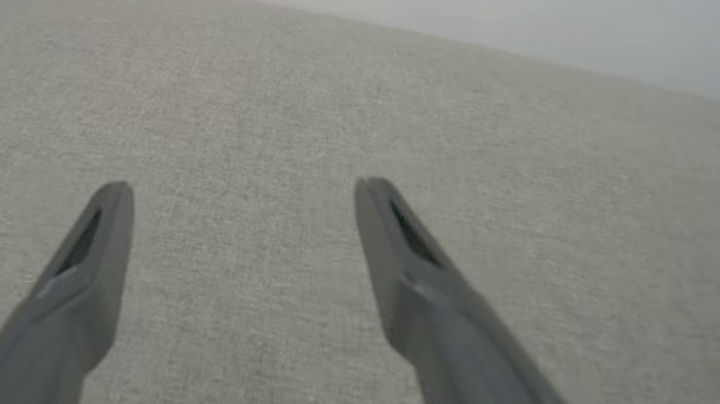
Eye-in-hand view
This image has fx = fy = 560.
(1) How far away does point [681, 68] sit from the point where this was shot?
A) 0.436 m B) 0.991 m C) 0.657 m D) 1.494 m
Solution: C)
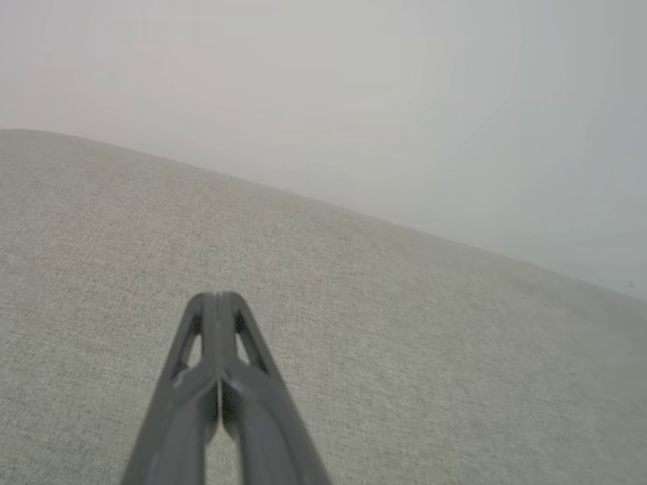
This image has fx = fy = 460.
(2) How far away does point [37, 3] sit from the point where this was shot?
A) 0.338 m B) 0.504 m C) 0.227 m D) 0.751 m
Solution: B)
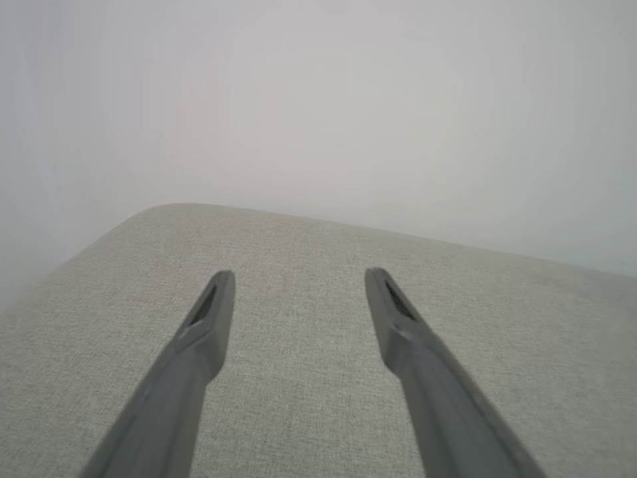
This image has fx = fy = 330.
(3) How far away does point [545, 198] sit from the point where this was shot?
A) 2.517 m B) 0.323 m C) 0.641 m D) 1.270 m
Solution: C)
